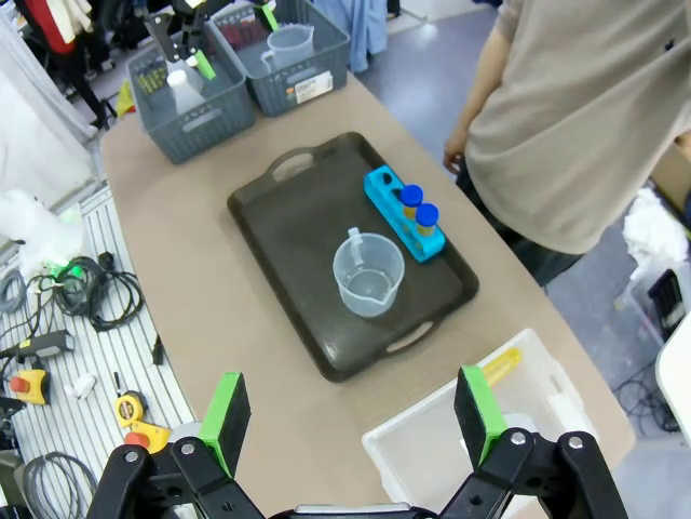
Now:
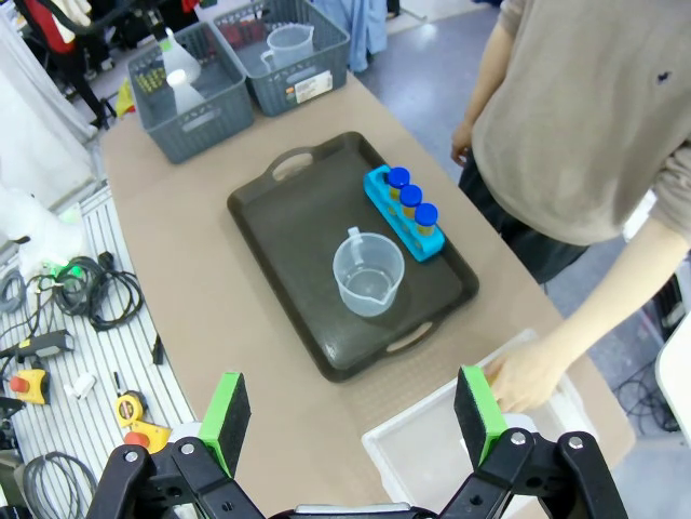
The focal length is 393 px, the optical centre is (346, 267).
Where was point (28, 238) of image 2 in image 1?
[28, 238]
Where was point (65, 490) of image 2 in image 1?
[65, 490]
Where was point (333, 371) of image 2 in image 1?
[333, 371]
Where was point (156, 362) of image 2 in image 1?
[156, 362]
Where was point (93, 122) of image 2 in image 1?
[93, 123]
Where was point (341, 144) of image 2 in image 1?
[342, 144]
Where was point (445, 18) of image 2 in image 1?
[445, 19]
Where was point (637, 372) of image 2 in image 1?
[637, 372]
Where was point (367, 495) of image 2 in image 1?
[367, 495]
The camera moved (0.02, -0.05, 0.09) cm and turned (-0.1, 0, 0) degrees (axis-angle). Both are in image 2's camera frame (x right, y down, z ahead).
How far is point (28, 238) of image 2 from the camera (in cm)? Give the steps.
In image 1: (28, 238)
Lens distortion: too large to triangulate
Estimated depth ≈ 67.9 cm
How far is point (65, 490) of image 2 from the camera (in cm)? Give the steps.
In image 1: (65, 490)
Lens distortion: too large to triangulate
Estimated depth ≈ 61.9 cm
